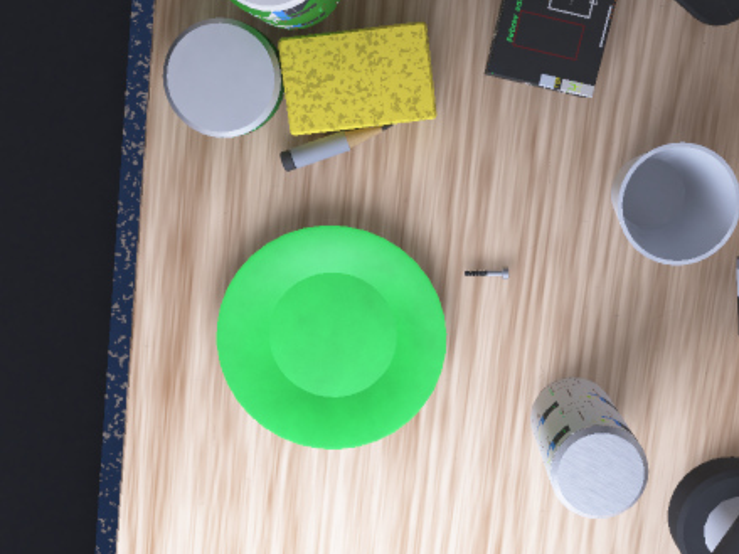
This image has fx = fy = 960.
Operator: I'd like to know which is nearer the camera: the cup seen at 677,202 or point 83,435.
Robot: the cup seen at 677,202
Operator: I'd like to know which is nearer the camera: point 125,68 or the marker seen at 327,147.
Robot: the marker seen at 327,147
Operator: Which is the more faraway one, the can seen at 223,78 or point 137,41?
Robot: point 137,41
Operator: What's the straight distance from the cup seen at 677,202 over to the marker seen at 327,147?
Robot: 10.6in
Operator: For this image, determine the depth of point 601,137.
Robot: 28.3in
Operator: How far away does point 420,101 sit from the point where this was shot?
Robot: 27.1in
